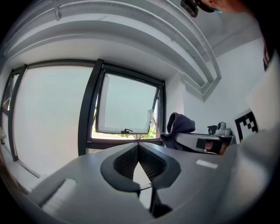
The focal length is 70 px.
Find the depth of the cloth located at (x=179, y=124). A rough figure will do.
6 in
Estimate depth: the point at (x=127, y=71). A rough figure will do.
28 in
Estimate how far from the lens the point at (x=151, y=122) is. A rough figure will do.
40 in
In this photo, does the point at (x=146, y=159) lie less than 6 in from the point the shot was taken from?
yes
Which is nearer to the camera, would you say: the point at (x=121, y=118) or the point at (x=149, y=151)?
the point at (x=149, y=151)
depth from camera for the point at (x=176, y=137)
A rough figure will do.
6 in
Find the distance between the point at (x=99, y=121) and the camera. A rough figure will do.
32 in
